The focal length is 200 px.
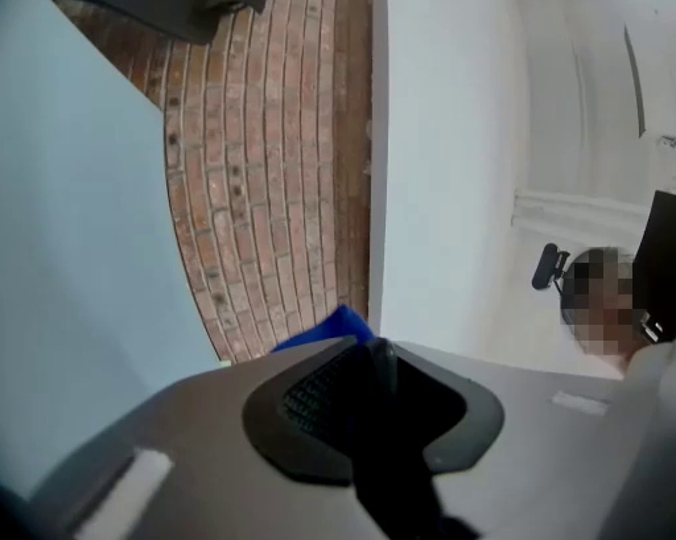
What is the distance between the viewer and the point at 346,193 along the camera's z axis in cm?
71.5

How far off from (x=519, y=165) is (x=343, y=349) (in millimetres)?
1831

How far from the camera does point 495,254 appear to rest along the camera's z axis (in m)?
1.216

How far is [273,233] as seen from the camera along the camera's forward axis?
0.660 m

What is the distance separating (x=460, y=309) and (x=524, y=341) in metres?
1.229

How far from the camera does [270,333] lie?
0.798m

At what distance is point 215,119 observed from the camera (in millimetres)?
443

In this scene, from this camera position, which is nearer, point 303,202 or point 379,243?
point 303,202

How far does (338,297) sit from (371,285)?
15.4cm

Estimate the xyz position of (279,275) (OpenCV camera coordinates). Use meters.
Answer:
(-0.214, 0.021, 0.725)

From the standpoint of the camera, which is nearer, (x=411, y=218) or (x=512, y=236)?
(x=411, y=218)

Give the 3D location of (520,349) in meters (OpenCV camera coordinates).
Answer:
(1.884, 0.920, 1.564)

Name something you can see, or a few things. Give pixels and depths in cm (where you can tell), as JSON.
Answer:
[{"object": "brick wall", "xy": [273, 145], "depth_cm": 54.6}, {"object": "blue cloth", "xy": [329, 330]}]

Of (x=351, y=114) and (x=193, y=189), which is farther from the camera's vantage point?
(x=351, y=114)

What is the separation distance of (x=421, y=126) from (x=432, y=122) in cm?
6.9

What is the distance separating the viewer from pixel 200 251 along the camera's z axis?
0.575 meters

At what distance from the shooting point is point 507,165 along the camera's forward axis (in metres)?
0.934

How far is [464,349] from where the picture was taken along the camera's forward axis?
1.533 metres
